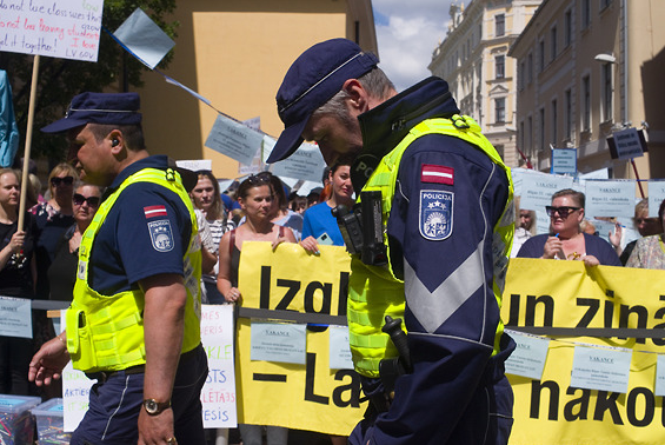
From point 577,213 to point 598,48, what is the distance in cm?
2471

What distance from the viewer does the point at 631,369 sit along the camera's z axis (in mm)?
5126

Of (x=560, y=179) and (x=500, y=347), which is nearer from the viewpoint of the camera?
(x=500, y=347)

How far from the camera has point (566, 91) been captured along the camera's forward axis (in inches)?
1375

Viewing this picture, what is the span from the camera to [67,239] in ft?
19.2

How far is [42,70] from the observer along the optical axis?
62.3ft

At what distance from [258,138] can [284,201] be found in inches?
84.7

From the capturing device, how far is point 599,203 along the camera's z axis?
316 inches

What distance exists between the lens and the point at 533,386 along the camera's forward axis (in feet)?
17.0

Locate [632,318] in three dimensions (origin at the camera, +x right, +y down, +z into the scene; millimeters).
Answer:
(1956, 625, 5145)

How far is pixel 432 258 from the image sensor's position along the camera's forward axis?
1784mm

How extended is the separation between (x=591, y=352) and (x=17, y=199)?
4.27 m

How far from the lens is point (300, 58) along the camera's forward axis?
2190 mm

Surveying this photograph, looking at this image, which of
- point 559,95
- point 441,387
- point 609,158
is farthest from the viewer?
point 559,95

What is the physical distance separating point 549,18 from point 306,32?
1817 centimetres

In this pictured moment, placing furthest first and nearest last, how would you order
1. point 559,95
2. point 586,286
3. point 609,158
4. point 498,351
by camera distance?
point 559,95 > point 609,158 > point 586,286 > point 498,351

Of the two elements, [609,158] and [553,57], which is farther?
[553,57]

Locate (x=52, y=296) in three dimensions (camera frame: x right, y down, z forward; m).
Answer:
(-2.01, 0.53, 5.77)

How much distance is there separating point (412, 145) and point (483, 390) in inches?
25.7

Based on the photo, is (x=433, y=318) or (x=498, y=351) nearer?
(x=433, y=318)

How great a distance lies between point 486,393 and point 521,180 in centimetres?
622

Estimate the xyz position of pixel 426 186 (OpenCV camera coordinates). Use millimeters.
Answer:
(215, -82, 1821)

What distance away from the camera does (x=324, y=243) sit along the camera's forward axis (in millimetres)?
5818
